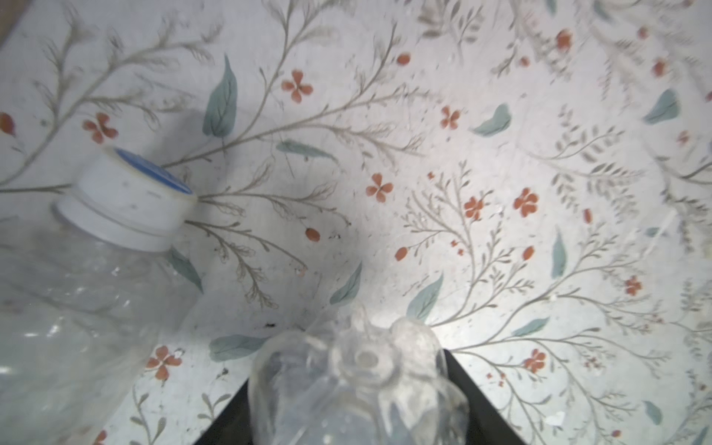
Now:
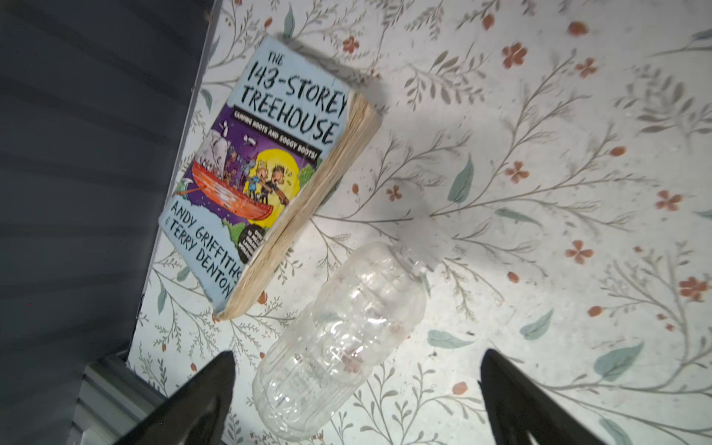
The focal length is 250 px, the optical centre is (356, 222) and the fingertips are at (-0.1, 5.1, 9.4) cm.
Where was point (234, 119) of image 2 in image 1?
out of view
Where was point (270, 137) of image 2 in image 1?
out of view
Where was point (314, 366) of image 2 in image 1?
out of view
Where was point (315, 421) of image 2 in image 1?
out of view
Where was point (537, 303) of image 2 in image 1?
[344, 260]
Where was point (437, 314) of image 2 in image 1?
[218, 314]
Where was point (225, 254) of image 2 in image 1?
out of view
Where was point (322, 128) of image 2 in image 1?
out of view
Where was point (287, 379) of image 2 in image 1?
out of view
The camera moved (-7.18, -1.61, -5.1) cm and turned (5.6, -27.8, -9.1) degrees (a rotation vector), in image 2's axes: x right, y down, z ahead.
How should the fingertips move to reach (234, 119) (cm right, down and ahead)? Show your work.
In image 1: out of view, so can't triangulate
Depth ≈ 22.3 cm
Right of the camera ≈ -10.9 cm
Down from the camera ≈ -8.6 cm
From the fingertips = (right, down, depth) - fingertips = (-10.9, -8.6, 22.3) - (-0.1, 5.1, 9.4) = (-10.8, -13.7, 12.9) cm
Between the fingers? no
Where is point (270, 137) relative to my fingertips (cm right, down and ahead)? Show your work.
In image 1: out of view, so can't triangulate
Depth ≈ 20.7 cm
Right of the camera ≈ -7.1 cm
Down from the camera ≈ -6.6 cm
From the fingertips = (right, down, depth) - fingertips = (-7.1, -6.6, 20.7) - (-0.1, 5.1, 9.4) = (-7.0, -11.7, 11.3) cm
Between the fingers? no
